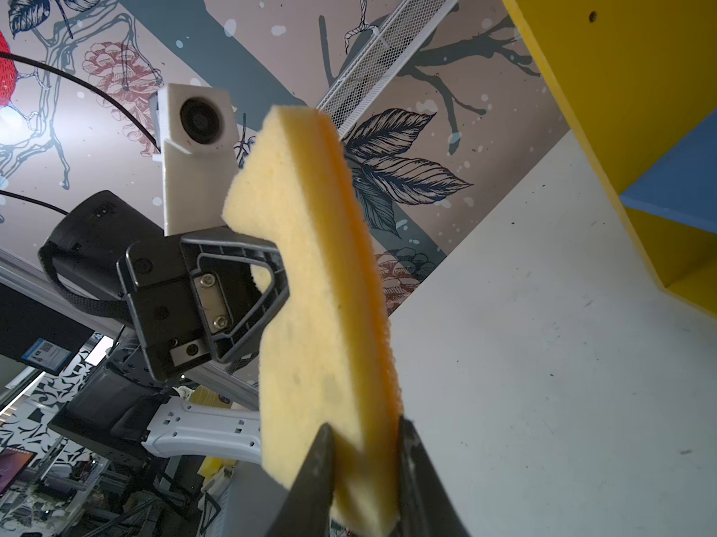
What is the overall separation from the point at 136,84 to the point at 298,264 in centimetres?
60.3

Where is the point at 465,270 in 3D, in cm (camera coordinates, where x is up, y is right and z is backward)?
(-0.4, 20.2, -56.5)

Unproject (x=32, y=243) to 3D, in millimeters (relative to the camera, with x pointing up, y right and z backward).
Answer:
(42, -597, -565)

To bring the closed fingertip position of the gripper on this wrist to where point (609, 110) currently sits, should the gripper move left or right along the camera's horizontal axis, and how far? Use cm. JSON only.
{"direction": "right", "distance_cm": 18.7}

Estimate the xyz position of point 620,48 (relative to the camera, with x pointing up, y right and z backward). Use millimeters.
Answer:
(144, 184, -206)

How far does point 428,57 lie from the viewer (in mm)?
547

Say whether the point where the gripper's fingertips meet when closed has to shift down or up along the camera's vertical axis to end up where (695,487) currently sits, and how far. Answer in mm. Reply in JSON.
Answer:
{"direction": "down", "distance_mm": 108}

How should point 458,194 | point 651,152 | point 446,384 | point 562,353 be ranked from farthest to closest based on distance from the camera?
point 458,194 → point 446,384 → point 562,353 → point 651,152

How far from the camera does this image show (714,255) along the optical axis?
290 mm

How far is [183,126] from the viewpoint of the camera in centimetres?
16.0

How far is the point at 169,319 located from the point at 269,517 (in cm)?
59.2

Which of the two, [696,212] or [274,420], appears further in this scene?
[696,212]

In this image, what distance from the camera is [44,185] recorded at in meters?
0.54

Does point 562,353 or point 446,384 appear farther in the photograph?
point 446,384

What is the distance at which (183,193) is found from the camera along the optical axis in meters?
0.17

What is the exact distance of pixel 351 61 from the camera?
534mm

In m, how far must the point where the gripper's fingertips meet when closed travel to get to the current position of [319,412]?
0.02

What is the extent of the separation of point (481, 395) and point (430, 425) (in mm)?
86

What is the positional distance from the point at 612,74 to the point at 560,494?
1.118 feet

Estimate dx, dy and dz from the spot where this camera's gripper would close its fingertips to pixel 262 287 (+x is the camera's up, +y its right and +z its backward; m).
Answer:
(0.041, -0.048, -0.049)

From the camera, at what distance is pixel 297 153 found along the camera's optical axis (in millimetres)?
88

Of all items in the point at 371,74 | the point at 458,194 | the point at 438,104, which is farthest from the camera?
the point at 458,194

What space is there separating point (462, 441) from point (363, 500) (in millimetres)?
358

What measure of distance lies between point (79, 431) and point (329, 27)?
0.65 meters

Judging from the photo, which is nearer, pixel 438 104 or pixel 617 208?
pixel 617 208

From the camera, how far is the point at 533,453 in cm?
32.1

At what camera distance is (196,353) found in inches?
6.68
